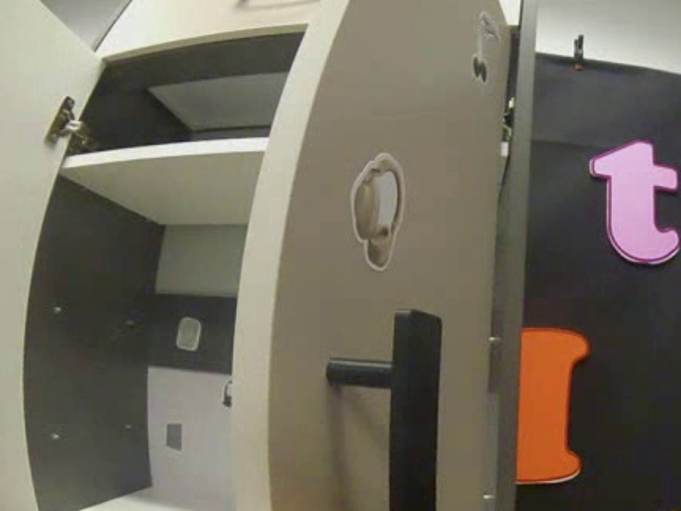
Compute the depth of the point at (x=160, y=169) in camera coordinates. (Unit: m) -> 0.522 metres
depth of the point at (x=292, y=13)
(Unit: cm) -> 47.4 centimetres
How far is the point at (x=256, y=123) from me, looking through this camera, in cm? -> 77.7 centimetres
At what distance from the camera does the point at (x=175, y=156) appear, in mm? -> 483 millimetres
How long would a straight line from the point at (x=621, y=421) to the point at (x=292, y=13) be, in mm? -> 921 millimetres
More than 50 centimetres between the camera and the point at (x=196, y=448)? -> yes
